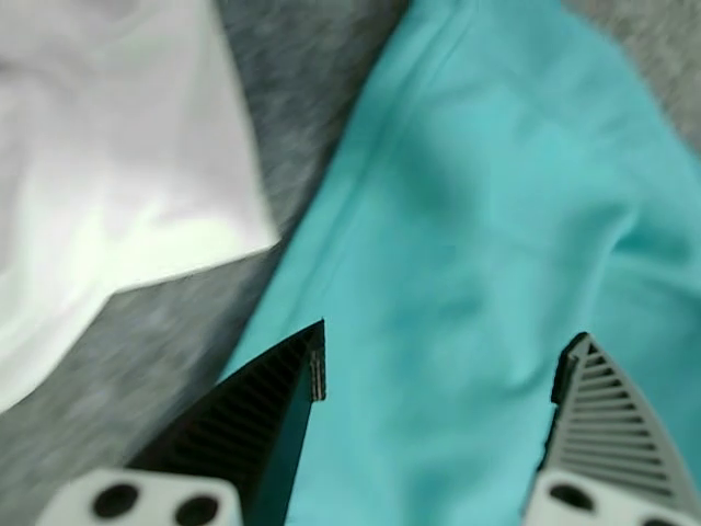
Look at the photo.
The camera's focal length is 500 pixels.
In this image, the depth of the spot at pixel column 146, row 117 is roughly 14 centimetres.
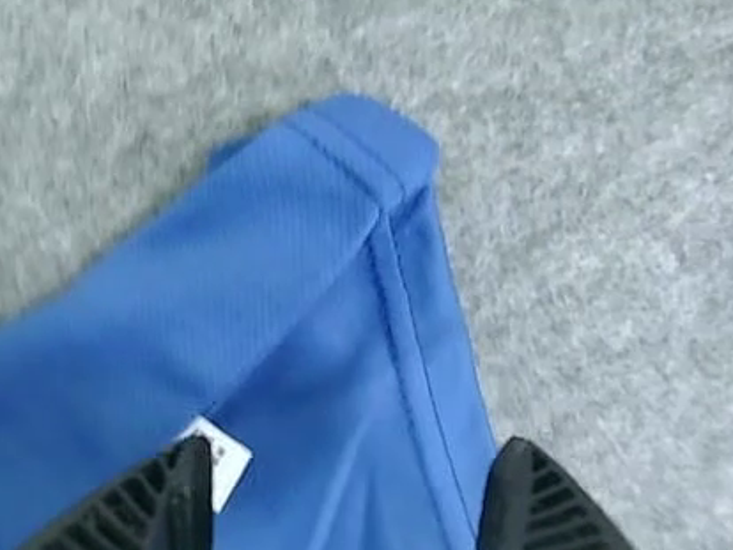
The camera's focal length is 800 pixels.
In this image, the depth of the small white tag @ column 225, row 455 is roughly 17 centimetres.
